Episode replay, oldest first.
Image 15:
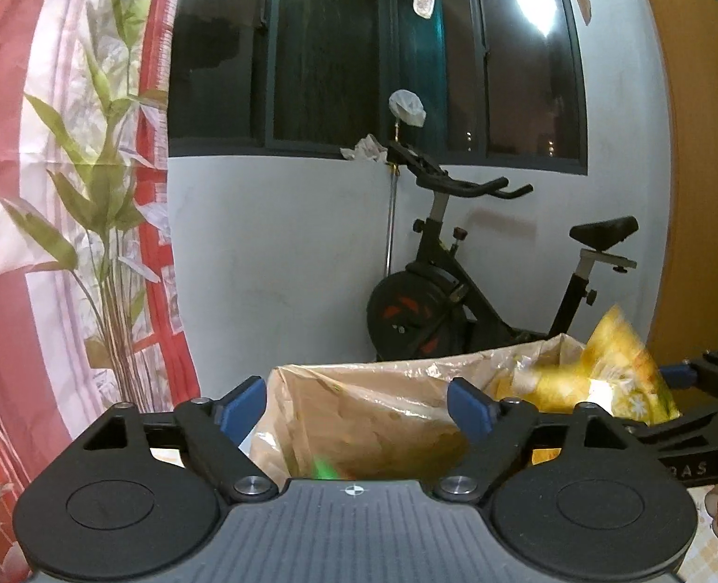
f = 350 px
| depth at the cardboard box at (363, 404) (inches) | 11.0 |
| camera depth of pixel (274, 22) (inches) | 41.5 |
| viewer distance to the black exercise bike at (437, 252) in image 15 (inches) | 49.9 |
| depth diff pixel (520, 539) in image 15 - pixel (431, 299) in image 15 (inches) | -49.2 |
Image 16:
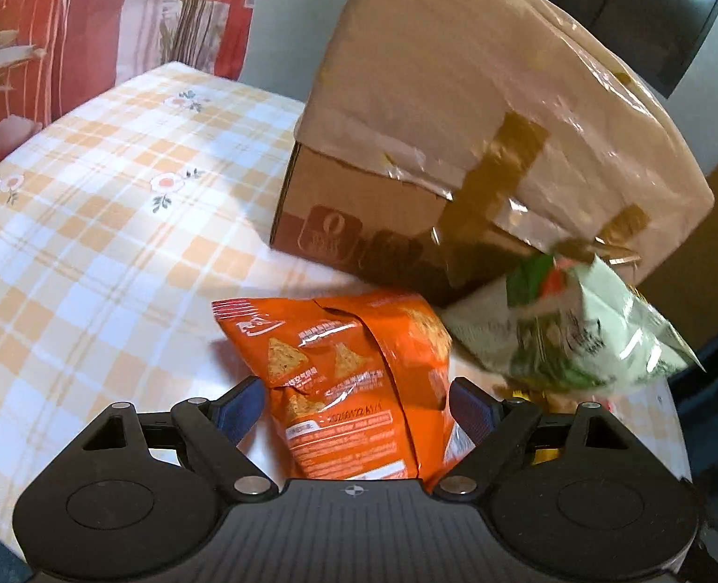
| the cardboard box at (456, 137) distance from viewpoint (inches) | 6.6 |
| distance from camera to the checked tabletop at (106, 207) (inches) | 8.3 |
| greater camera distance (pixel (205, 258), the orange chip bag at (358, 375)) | pixel (205, 258) |
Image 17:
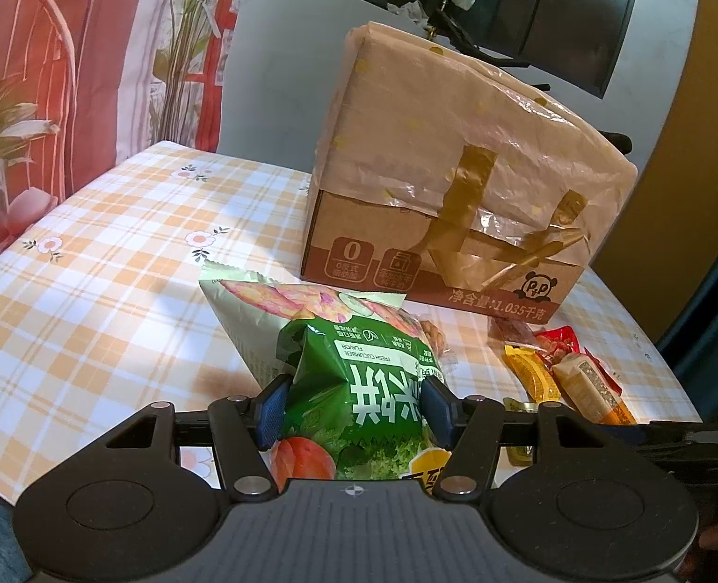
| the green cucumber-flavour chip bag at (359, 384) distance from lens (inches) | 4.7 |
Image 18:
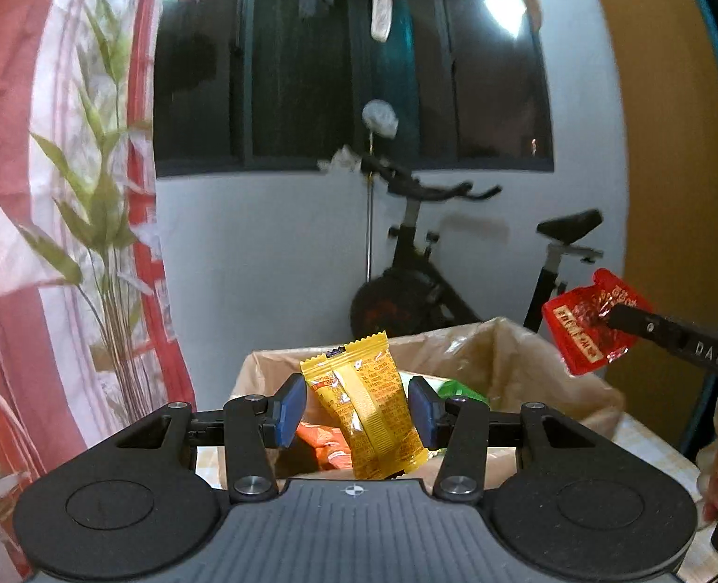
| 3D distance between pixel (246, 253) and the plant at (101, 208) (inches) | 28.5 |
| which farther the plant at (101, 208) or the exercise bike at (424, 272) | exercise bike |
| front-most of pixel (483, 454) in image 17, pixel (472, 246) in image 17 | pixel (483, 454) in image 17 |
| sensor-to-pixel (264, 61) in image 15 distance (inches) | 43.7 |
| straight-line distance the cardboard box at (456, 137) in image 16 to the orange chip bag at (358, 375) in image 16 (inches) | 5.1 |
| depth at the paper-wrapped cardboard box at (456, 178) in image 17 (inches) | 10.0 |
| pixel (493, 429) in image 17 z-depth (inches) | 3.1 |
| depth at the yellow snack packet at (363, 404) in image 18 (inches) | 5.4 |
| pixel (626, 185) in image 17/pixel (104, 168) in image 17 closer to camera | pixel (626, 185) in image 17 |
